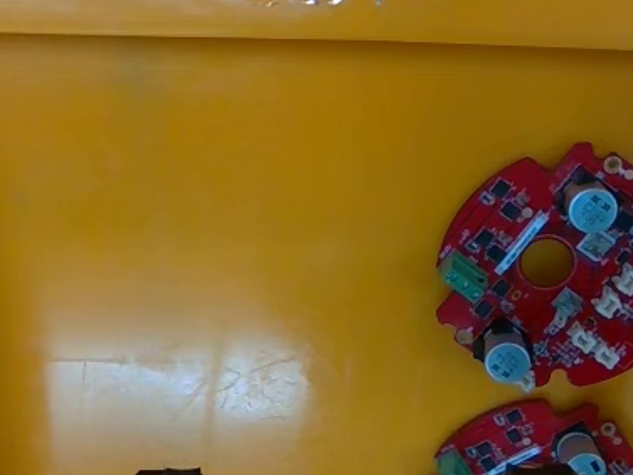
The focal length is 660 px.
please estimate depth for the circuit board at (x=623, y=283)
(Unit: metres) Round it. approx. 0.23 m
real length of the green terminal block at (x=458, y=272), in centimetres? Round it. approx. 2 cm
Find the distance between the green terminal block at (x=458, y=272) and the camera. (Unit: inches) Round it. approx. 9 in
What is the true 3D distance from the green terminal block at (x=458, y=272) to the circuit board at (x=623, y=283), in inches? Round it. approx. 2 in
